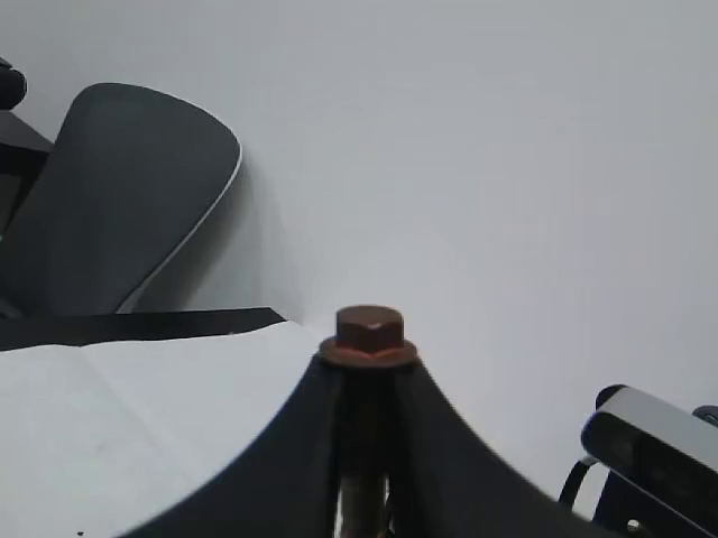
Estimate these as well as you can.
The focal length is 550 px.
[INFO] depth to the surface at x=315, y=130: 92.1 centimetres
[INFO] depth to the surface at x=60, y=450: 46.6 centimetres
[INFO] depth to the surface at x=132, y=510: 43.7 centimetres
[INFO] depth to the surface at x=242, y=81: 101.3 centimetres
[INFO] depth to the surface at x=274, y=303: 97.1 centimetres
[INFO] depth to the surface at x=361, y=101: 87.1 centimetres
